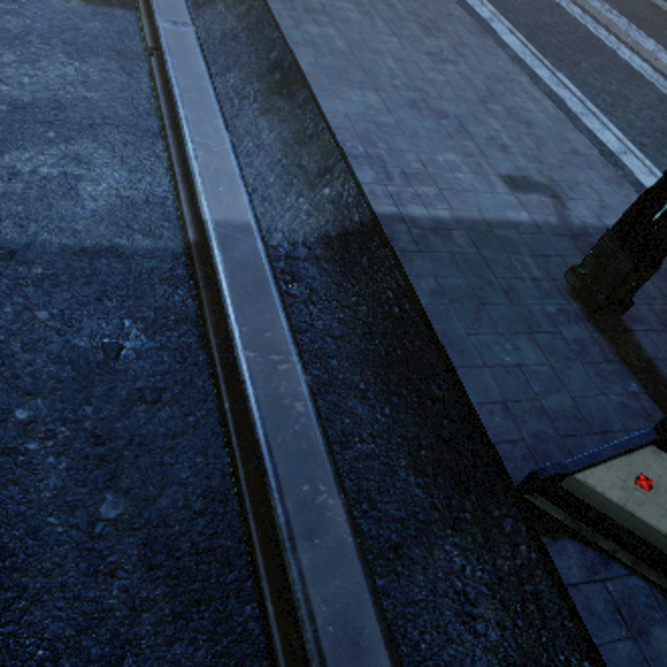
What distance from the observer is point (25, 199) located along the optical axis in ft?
24.9

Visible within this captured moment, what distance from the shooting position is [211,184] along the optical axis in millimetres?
7759

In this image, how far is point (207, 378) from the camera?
6798mm

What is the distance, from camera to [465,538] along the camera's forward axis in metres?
5.96

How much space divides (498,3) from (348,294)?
11286 millimetres

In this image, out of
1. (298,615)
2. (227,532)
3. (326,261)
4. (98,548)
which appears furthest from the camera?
(326,261)

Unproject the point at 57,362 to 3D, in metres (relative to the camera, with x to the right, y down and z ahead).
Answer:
(-2.78, 0.27, 6.31)

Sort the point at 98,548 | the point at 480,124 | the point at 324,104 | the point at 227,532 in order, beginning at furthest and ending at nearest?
the point at 480,124 > the point at 324,104 > the point at 227,532 > the point at 98,548

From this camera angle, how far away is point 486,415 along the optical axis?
6.26 m

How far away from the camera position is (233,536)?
19.1 ft

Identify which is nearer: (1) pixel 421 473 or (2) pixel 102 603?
(2) pixel 102 603

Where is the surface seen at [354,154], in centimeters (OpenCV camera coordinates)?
(26, -244, 860)

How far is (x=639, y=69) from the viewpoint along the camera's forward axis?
14.9 metres

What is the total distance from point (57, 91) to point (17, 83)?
0.58 metres

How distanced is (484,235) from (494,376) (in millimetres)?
2362

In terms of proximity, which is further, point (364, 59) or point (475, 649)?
point (364, 59)

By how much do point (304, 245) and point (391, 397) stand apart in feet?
8.10

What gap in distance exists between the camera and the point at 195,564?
555cm

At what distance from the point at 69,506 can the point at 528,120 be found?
9.45 m

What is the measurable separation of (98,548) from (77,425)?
1184 mm

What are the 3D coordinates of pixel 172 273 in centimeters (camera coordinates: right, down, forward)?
(-195, -74, 760)

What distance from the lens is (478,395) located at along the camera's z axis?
6.40 meters

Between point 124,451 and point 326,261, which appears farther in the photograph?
point 326,261
